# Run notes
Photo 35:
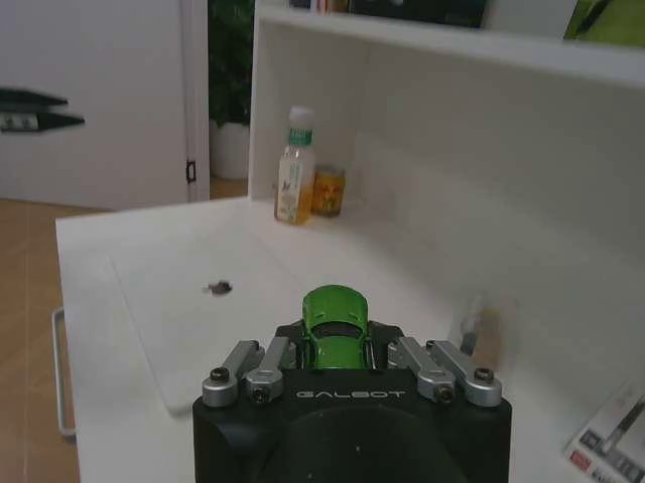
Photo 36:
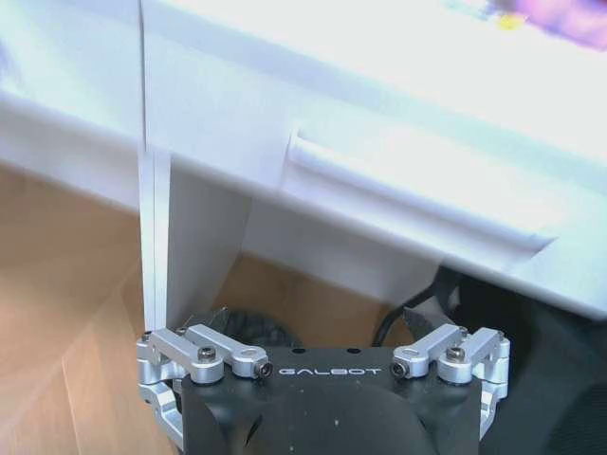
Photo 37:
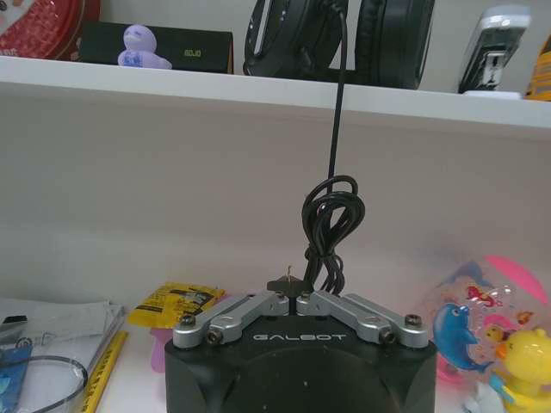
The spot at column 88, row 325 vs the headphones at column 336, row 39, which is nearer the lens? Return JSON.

{"answer": "headphones at column 336, row 39"}

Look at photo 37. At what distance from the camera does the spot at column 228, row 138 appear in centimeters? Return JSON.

{"answer_cm": 46.5}

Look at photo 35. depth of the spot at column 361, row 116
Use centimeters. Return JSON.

{"answer_cm": 79.8}

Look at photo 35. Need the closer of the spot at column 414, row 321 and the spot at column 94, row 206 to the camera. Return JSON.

{"answer": "spot at column 414, row 321"}

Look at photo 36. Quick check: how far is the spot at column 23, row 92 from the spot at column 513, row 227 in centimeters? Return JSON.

{"answer_cm": 47.0}

